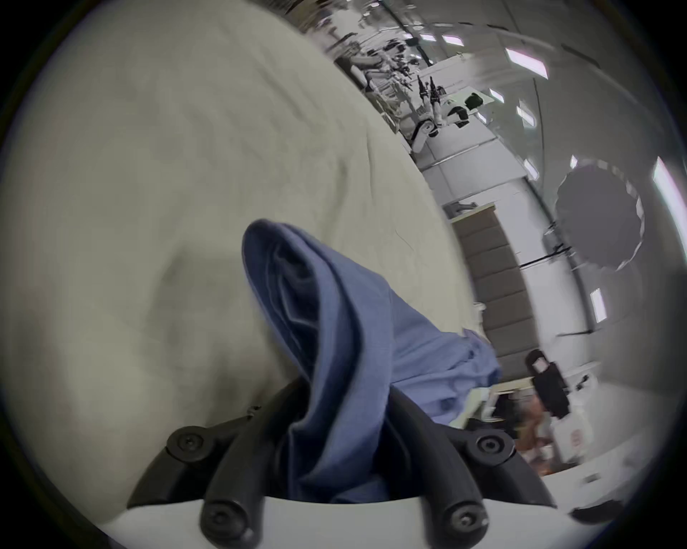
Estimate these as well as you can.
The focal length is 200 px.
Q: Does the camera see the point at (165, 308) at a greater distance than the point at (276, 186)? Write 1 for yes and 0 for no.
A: 0
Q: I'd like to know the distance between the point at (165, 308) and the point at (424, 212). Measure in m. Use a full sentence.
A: Measured in 3D, the distance from the point at (165, 308) to the point at (424, 212) is 0.646 m.
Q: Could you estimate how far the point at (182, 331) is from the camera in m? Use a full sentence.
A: Relative to the camera, the point at (182, 331) sits at a depth of 0.070 m.
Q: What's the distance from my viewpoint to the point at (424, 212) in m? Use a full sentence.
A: The distance between the camera and the point at (424, 212) comes out to 0.580 m.
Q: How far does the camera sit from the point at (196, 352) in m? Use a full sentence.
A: The z-distance from the camera to the point at (196, 352) is 0.072 m.
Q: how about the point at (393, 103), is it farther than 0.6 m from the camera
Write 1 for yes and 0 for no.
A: 1
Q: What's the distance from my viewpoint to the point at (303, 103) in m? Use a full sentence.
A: The depth of the point at (303, 103) is 0.203 m.
